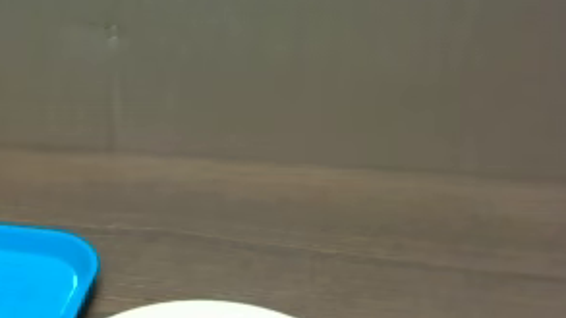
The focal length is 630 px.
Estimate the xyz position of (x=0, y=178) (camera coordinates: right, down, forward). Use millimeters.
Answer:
(-270, 19, 564)

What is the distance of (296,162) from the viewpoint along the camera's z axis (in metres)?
0.653

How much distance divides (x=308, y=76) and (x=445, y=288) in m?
0.242

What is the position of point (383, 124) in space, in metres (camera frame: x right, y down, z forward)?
(0.092, -0.033, 0.637)

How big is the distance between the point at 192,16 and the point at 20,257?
11.11 inches

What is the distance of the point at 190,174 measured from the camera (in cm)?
60.8

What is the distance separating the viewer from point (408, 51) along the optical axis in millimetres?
611

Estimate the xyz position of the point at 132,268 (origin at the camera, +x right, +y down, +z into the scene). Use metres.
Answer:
(-0.111, 0.081, 0.450)

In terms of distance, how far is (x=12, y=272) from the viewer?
42.1 cm

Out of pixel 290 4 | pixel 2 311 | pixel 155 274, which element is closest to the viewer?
pixel 2 311

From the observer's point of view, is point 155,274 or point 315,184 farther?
point 315,184

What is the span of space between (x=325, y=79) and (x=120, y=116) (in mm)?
207

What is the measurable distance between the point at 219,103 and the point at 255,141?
5.5cm

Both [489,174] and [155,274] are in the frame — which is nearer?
[155,274]

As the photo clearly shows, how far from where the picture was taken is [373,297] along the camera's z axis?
1.481 feet

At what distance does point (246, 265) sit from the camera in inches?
18.60

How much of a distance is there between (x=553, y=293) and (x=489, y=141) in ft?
0.653

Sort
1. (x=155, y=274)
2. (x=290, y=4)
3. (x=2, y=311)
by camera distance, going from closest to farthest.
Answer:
(x=2, y=311) → (x=155, y=274) → (x=290, y=4)

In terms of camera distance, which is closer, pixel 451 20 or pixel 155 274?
pixel 155 274

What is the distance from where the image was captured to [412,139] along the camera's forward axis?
64.3 cm

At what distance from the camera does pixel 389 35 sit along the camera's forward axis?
1.985 feet

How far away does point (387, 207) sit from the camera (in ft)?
1.897

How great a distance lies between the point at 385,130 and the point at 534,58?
0.138m
